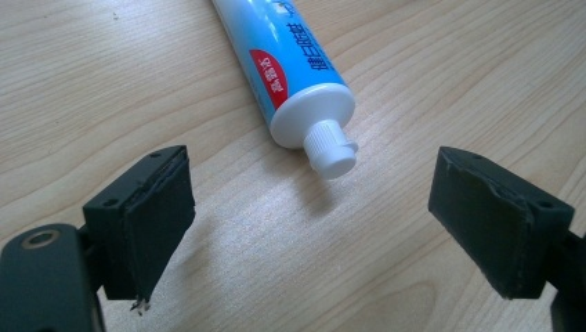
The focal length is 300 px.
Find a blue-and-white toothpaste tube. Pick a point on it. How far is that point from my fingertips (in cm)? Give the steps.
Where the fingertips would meet: pixel (319, 171), depth ≈ 11.2 cm
Blue-and-white toothpaste tube: pixel (304, 96), depth ≈ 11.3 cm
Forward = object depth - fingertip depth = 11.3 - 11.2 = 0.1 cm
Right of the fingertips ≈ -0.5 cm
Down from the fingertips ≈ -2.8 cm
Distance = sqrt(forward^2 + right^2 + down^2) = sqrt(0.1^2 + (-0.5)^2 + (-2.8)^2) = 2.8 cm
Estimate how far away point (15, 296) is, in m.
0.050
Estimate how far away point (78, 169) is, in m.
0.127
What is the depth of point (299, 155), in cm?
14.2
